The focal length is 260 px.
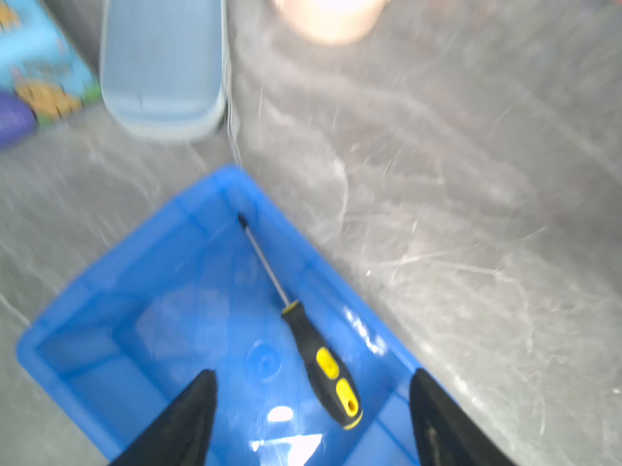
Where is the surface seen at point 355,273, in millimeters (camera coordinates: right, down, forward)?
(36, 31, 210)

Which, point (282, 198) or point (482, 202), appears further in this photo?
point (482, 202)

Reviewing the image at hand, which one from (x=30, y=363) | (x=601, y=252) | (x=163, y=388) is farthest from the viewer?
(x=601, y=252)

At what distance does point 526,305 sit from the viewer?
233mm

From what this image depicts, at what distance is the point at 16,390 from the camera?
0.159 m

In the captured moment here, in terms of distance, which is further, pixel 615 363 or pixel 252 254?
pixel 615 363

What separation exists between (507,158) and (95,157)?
0.374 meters

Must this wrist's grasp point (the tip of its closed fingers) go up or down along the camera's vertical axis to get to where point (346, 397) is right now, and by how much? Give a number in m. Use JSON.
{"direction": "down", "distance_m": 0.043}

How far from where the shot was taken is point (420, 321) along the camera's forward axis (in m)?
0.211

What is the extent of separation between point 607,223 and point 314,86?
1.117 feet

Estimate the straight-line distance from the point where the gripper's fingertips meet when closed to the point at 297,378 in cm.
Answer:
10.2

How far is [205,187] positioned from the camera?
0.153 metres

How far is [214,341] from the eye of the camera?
0.598 feet

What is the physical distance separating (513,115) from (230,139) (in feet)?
0.995

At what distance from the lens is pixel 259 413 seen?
0.177m

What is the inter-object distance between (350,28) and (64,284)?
1.016 ft

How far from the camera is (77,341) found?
14.2 cm

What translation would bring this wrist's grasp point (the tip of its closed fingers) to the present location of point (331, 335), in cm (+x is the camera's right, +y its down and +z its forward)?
(1.4, 2.1, 10.1)

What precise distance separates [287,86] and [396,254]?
17.1 centimetres

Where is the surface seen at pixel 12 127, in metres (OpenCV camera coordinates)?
(-0.206, -0.069, 0.185)

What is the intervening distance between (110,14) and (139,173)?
9.8 centimetres

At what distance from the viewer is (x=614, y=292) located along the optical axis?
0.255 metres

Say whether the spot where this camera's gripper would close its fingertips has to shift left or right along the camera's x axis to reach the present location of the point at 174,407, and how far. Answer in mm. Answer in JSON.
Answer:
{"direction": "left", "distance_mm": 41}

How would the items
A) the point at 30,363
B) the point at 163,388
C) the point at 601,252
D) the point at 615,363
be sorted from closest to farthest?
1. the point at 30,363
2. the point at 163,388
3. the point at 615,363
4. the point at 601,252

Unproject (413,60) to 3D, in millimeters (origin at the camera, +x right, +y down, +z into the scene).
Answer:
(109, -171, 275)

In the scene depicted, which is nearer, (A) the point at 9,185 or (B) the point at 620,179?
(A) the point at 9,185

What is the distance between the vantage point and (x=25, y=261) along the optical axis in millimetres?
175
